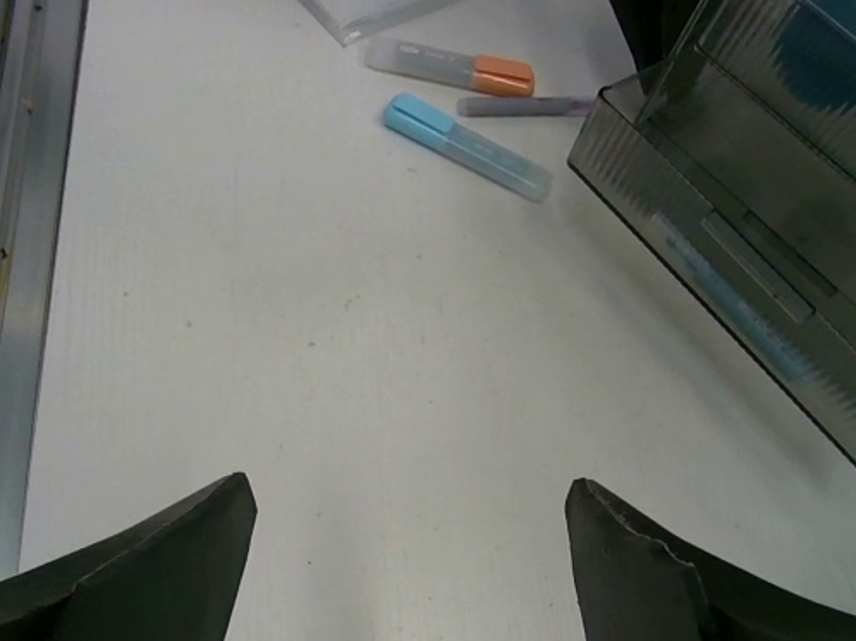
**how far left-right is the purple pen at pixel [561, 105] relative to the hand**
right: 9.2 centimetres

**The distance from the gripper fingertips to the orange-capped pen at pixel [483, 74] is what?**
40.7 centimetres

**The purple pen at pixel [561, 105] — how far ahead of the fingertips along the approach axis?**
39.4 centimetres

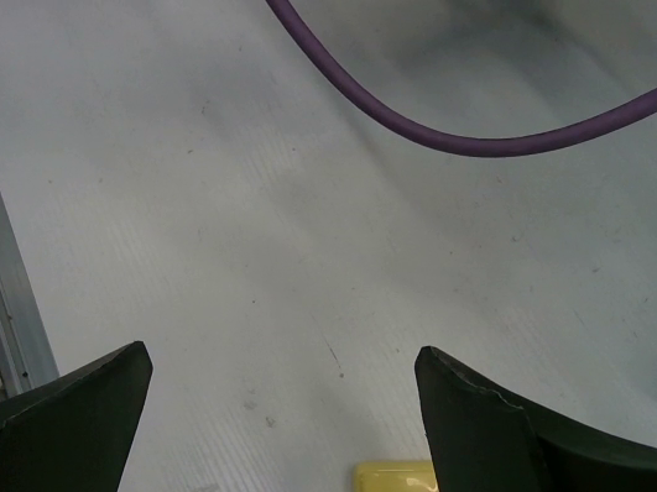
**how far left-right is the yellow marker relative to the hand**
right: 4.8 centimetres

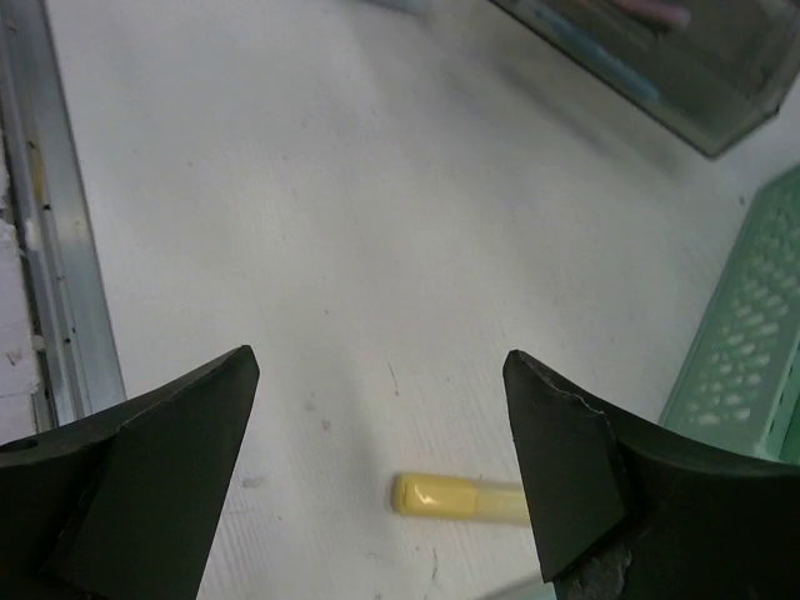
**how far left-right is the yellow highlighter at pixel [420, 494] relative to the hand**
right: 1.8 centimetres

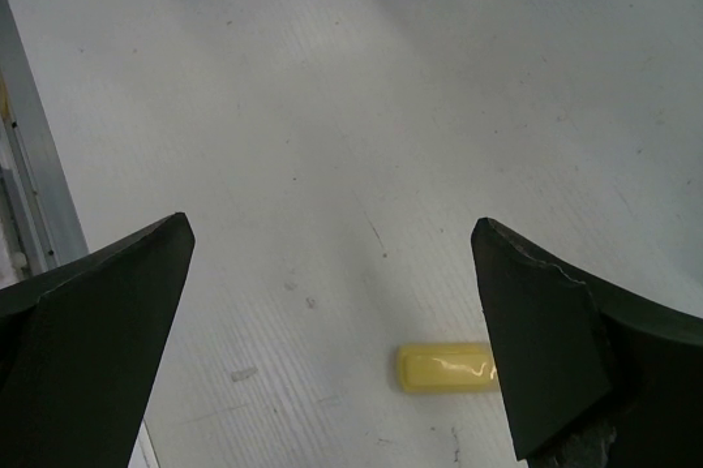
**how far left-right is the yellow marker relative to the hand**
right: 4.4 centimetres

